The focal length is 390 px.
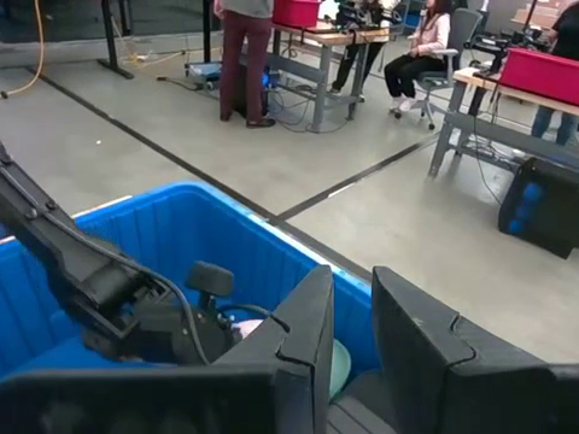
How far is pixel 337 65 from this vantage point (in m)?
3.770

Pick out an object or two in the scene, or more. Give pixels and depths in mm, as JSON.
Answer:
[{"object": "table", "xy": [468, 77], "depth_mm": 2455}]

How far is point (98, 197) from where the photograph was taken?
2492mm

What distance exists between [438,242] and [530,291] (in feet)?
1.893

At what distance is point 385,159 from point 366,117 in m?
0.940

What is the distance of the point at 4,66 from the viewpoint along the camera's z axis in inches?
161.66

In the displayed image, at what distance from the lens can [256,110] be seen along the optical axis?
11.421 ft

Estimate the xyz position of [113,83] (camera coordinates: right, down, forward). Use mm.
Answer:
(-1765, -1352, 4120)

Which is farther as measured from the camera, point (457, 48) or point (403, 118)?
point (403, 118)

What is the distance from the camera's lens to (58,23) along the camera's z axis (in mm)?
4346

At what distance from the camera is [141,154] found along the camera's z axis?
2.972 m

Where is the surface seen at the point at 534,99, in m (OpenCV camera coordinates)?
(1.448, -0.694, 2.176)

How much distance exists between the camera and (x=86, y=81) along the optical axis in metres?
4.097

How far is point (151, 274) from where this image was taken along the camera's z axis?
432 mm

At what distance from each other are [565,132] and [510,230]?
2.332 feet

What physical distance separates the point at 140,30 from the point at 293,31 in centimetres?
270.7

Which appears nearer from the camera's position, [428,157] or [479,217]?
[479,217]
